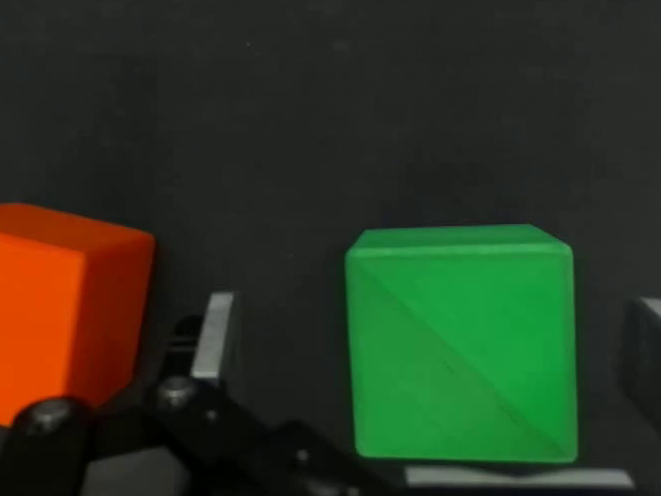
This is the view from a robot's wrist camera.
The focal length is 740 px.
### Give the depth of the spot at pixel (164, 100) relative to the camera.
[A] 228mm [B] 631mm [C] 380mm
A

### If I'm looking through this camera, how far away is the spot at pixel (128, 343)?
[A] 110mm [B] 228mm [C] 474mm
B

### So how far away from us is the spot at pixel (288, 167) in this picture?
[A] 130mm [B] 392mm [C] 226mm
C

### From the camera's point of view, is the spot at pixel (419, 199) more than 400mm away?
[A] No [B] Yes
A

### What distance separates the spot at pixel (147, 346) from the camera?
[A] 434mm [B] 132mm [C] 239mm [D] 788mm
C

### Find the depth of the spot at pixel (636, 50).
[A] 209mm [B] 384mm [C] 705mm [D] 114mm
A

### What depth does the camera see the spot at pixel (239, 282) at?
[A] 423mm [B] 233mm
B

